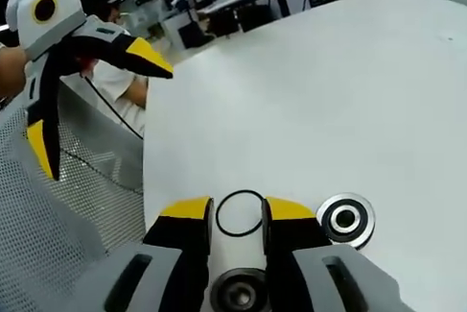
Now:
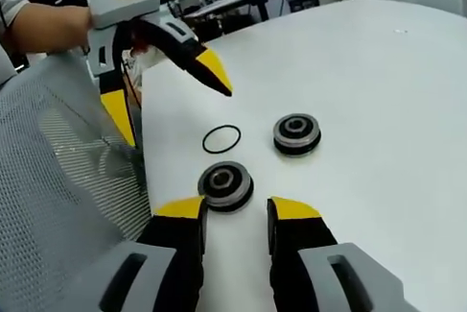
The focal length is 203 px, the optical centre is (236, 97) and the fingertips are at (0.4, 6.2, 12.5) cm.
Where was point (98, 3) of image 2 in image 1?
[24, 37]
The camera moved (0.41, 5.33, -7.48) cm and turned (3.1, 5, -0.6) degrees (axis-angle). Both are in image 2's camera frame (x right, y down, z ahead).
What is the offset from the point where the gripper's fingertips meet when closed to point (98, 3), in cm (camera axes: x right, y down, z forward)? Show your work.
Same point in image 1: (24, 37)
Lens distortion: too large to triangulate
Depth by eye ~ 13.7 cm
Right of the camera ~ -12.5 cm
Down from the camera ~ -8.5 cm
From the fingertips = (right, down, depth) - fingertips = (-12.5, -8.5, 13.7) - (0.4, 6.2, 12.5) = (-12.9, -14.7, 1.2) cm
Would the fingertips close on that exact spot? no
